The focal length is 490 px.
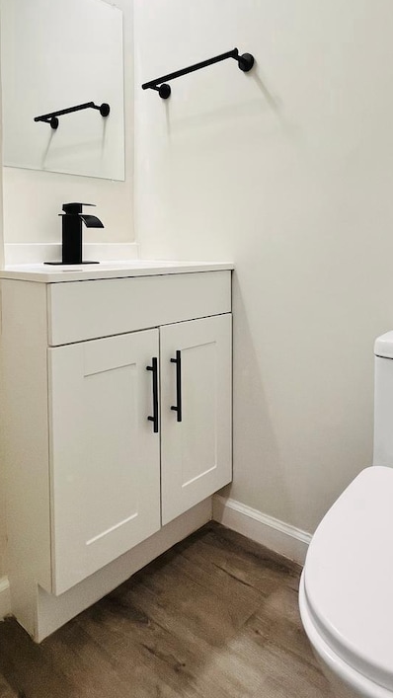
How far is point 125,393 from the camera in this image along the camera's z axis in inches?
48.9

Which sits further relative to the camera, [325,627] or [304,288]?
[304,288]

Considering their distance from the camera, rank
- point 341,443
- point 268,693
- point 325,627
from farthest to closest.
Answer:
point 341,443 → point 268,693 → point 325,627

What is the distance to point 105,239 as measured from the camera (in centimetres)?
173

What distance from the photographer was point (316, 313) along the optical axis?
52.4 inches

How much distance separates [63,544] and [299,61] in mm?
1340

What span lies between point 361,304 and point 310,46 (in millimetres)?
712

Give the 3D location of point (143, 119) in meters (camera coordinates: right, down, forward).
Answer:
(-0.20, -0.86, 1.70)

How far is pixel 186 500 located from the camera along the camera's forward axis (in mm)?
1493

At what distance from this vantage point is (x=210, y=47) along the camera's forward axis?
1.42m

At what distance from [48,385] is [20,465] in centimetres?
27

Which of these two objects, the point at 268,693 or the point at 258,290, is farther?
the point at 258,290

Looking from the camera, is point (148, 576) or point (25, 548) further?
point (148, 576)

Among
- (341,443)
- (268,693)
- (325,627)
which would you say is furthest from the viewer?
(341,443)

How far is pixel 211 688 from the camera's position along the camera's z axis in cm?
116

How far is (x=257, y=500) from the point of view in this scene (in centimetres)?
160

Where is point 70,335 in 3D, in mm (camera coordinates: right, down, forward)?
(-275, -39, 1088)

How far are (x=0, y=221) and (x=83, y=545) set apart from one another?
804 millimetres

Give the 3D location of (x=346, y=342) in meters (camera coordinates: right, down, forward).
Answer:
(0.40, -0.03, 1.29)

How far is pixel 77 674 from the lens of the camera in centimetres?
121

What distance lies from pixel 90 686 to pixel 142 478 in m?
0.42

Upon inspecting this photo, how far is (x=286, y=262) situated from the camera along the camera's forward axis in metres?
1.36

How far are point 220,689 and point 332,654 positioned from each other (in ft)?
1.88
